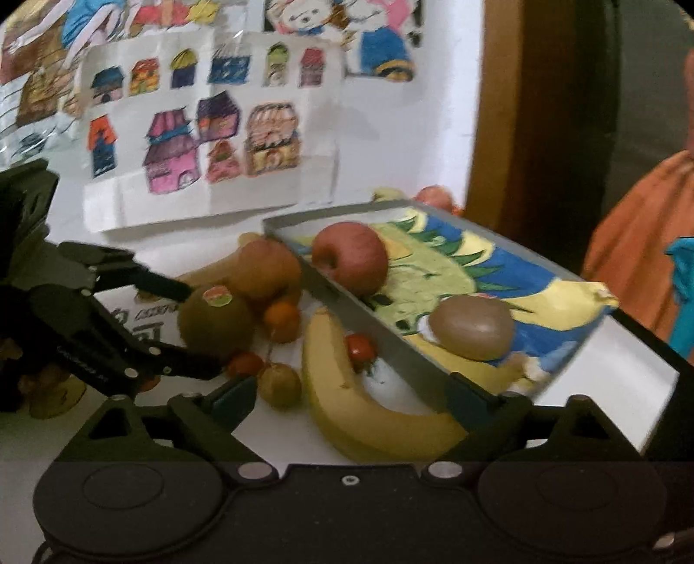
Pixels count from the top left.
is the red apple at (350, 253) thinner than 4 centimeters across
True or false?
False.
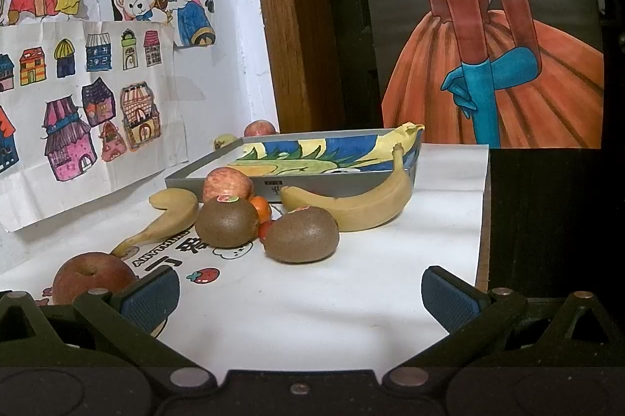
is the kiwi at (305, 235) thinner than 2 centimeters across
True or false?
False.
